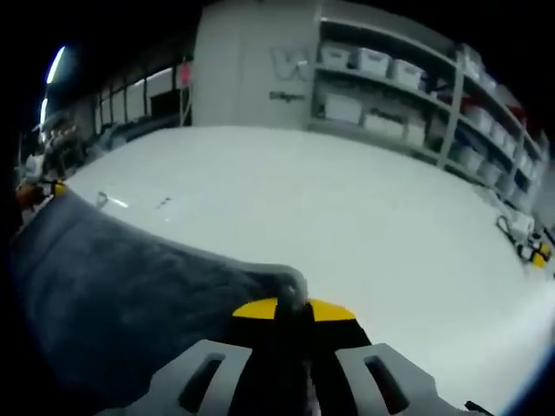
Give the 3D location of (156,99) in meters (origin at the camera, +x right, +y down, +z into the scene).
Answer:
(-2.550, -2.268, 2.322)

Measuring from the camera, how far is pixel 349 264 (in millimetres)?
160

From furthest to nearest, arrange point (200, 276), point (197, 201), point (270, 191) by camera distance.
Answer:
point (270, 191) → point (197, 201) → point (200, 276)

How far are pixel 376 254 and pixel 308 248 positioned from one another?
0.073 meters

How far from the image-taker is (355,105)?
1.572 m

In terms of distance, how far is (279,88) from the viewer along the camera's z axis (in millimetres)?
1923

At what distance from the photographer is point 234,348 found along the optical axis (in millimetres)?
62

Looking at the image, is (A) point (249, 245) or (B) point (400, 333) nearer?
(B) point (400, 333)

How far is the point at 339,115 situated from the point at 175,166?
1.857 meters

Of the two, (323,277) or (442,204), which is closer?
(323,277)

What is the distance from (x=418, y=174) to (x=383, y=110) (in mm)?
2013

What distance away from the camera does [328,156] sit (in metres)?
0.422

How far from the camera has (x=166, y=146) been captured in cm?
44.9

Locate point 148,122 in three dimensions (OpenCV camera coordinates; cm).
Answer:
(-171.2, -114.9, 155.0)

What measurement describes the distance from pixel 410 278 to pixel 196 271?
196 millimetres

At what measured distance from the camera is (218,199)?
9.01 inches

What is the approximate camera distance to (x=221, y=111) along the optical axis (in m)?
2.103

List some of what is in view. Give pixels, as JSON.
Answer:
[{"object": "towel", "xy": [114, 286]}]
